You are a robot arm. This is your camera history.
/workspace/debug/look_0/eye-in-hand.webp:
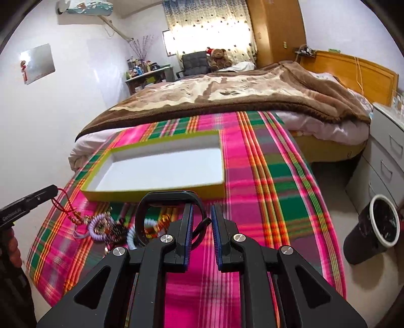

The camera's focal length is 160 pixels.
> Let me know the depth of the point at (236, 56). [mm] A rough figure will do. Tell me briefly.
Looks like 2023 millimeters.
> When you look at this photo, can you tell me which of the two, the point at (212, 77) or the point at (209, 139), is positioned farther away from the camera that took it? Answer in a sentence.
The point at (212, 77) is more distant.
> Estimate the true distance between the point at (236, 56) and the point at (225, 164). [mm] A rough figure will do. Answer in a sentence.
I'd say 2617 millimeters.
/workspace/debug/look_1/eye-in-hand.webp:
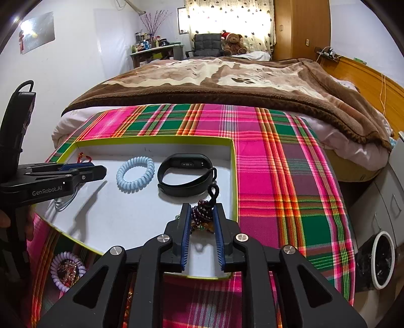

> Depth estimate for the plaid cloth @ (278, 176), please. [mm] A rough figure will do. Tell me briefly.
Close to 176 millimeters.
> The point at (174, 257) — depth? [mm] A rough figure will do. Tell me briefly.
66 millimeters, roughly.
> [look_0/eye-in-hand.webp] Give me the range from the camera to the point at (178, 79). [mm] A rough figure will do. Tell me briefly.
Close to 2047 millimeters.
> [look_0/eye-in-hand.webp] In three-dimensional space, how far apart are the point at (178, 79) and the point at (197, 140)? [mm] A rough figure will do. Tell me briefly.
Roughly 2178 millimeters.
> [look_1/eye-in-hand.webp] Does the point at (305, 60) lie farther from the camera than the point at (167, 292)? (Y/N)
Y
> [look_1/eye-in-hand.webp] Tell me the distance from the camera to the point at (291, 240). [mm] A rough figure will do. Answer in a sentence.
Its depth is about 120 millimeters.
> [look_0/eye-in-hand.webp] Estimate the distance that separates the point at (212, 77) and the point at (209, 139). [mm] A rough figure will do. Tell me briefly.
roughly 1425 millimeters
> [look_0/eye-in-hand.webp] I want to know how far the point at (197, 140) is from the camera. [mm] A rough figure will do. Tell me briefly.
Estimated at 323 millimeters.
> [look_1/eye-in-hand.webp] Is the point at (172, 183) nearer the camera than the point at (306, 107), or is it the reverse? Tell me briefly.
Closer: the point at (172, 183)
